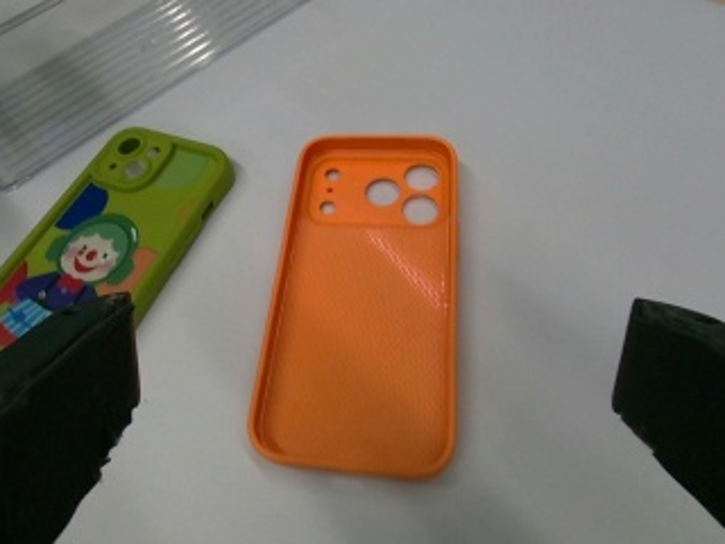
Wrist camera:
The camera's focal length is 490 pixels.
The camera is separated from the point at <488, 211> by 8.8 inches.
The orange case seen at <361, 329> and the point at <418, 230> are 2.1 inches apart.
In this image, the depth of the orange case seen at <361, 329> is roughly 7.8 inches.
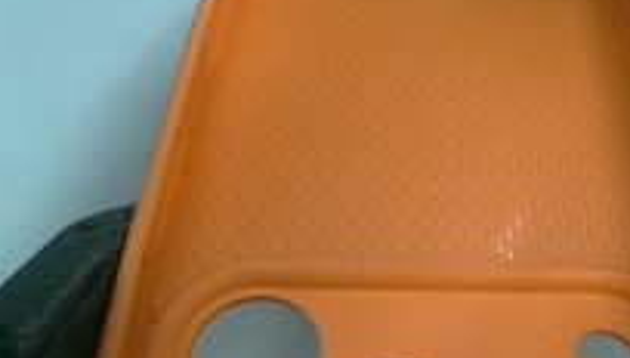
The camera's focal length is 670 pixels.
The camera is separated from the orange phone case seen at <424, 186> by 3.4 inches.
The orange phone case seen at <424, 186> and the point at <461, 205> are 0.2 inches apart.
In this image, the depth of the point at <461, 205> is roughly 3.3 inches.
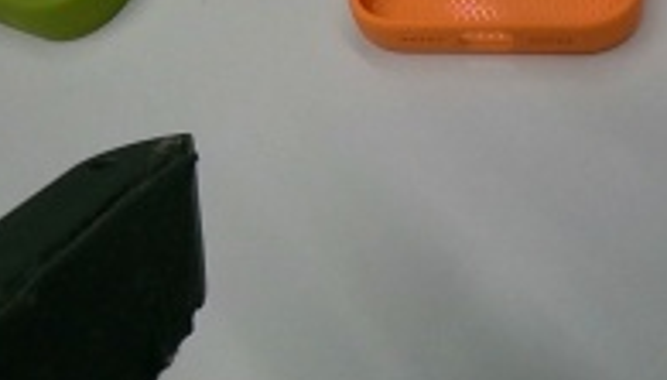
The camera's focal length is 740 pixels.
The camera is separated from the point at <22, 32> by 9.2 inches.
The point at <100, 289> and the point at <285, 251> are 3.8 inches apart.
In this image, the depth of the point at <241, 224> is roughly 7.0 inches.
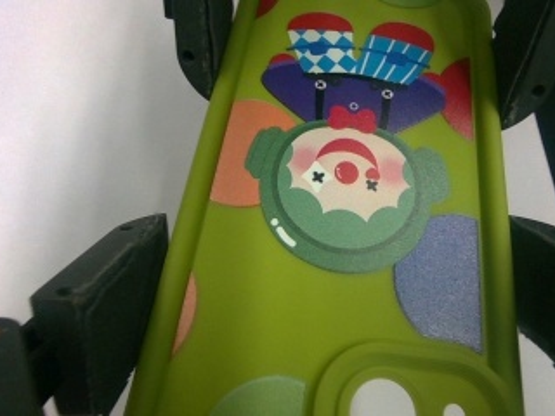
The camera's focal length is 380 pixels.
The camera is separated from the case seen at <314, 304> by 3.0 inches.
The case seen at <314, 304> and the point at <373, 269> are 0.6 inches apart.
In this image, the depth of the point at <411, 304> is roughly 3.0 inches.
